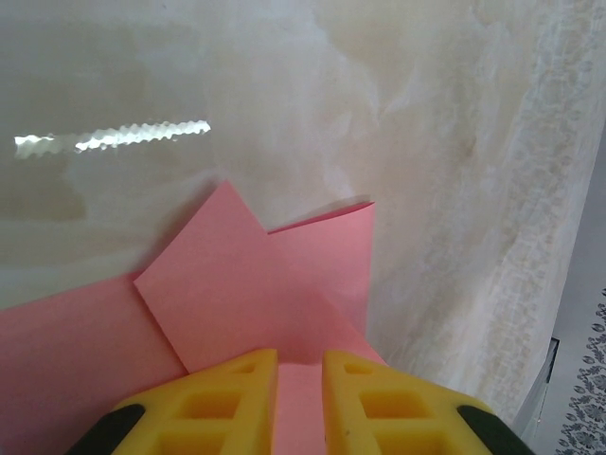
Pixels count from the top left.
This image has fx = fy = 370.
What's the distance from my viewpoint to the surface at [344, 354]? Depth: 8.6 cm.
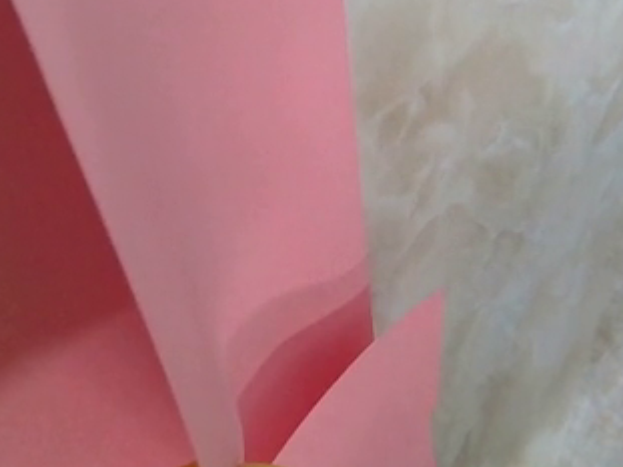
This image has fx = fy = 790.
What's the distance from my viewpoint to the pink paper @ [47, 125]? Depth: 9.2 cm.
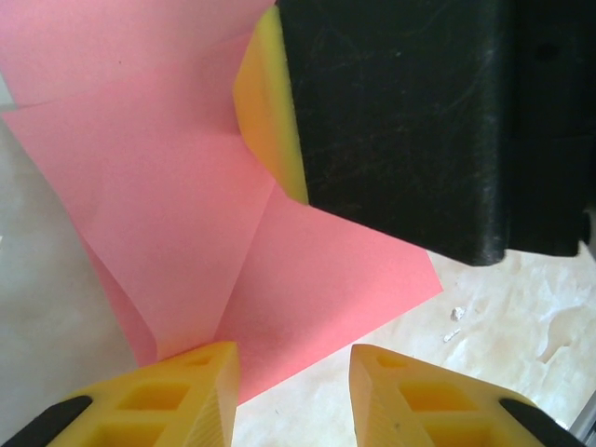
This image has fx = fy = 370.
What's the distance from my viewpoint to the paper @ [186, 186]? Depth: 9.8 cm.
